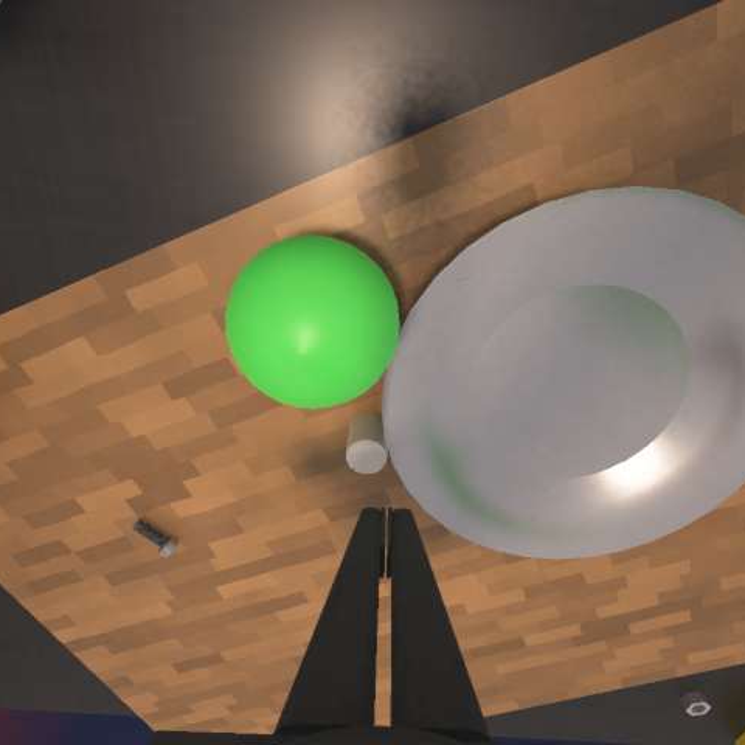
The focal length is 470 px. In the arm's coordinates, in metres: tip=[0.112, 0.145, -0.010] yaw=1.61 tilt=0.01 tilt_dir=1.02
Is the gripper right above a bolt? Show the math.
Bolt: at (155, 537)
Spot straight below the gripper: (387, 429)
Error right in the picture ≈ -0.112 m
Error up in the picture ≈ -0.061 m
Picture right, in the arm's axes = (cos(yaw), sin(yaw)) = (cos(1.61), sin(1.61)) = (-0.039, 0.999)
Picture up, in the arm's axes = (-sin(yaw), cos(yaw)) = (-0.999, -0.039)
Move = error right * picture right + error up * picture up = -0.112 * (-0.039, 0.999) + (-0.061) * (-0.999, -0.039) = (0.065, -0.110) m
New position = tip + move = (0.112, 0.145) + (0.065, -0.110) = (0.177, 0.035) m
Distance to move = sqrt(0.065^2 + (-0.110)^2) = 0.128 m
Lined up (within 0.02 m)? 0.128 >= 0.02, so no
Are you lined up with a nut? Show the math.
Nut: at (696, 703)
Spot straight below the gripper: (387, 429)
Error right in the picture ≈ 0.190 m
Error up in the picture ≈ -0.189 m
Picture right, in the arm's axes = (cos(yaw), sin(yaw)) = (cos(1.61), sin(1.61)) = (-0.039, 0.999)
Picture up, in the arm's axes = (-sin(yaw), cos(yaw)) = (-0.999, -0.039)
Move = error right * picture right + error up * picture up = 0.190 * (-0.039, 0.999) + (-0.189) * (-0.999, -0.039) = (0.181, 0.197) m
New position = tip + move = (0.112, 0.145) + (0.181, 0.197) = (0.293, 0.342) m
Distance to move = sqrt(0.181^2 + 0.197^2) = 0.268 m
Lined up (within 0.02 m)? 0.268 >= 0.02, so no
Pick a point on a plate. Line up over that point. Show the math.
Plate: at (598, 373)
Spot straight below the gripper: (387, 429)
Error right in the picture ≈ 0.085 m
Error up in the picture ≈ 0.031 m
Picture right, in the arm's axes = (cos(yaw), sin(yaw)) = (cos(1.61), sin(1.61)) = (-0.039, 0.999)
Picture up, in the arm's axes = (-sin(yaw), cos(yaw)) = (-0.999, -0.039)
Move = error right * picture right + error up * picture up = 0.085 * (-0.039, 0.999) + 0.031 * (-0.999, -0.039) = (-0.034, 0.084) m
New position = tip + move = (0.112, 0.145) + (-0.034, 0.084) = (0.078, 0.229) m
Distance to move = sqrt((-0.034)^2 + 0.084^2) = 0.091 m
Already lined up (within 0.02 m)? 0.091 >= 0.02, so no
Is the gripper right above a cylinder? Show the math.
Cylinder: at (367, 444)
Spot straight below the gripper: (387, 429)
Error right in the picture ≈ -0.008 m
Error up in the picture ≈ 0.007 m (as if seen from straight overhead; perspective puts the point's pixel below the landing spot)
Picture right, in the arm's axes = (cos(yaw), sin(yaw)) = (cos(1.61), sin(1.61)) = (-0.039, 0.999)
Picture up, in the arm's axes = (-sin(yaw), cos(yaw)) = (-0.999, -0.039)
Move = error right * picture right + error up * picture up = -0.008 * (-0.039, 0.999) + 0.007 * (-0.999, -0.039) = (-0.007, -0.008) m
New position = tip + move = (0.112, 0.145) + (-0.007, -0.008) = (0.105, 0.137) m
Distance to move = sqrt((-0.007)^2 + (-0.008)^2) = 0.011 m
Lined up (within 0.02 m)? 0.011 < 0.02, so yes
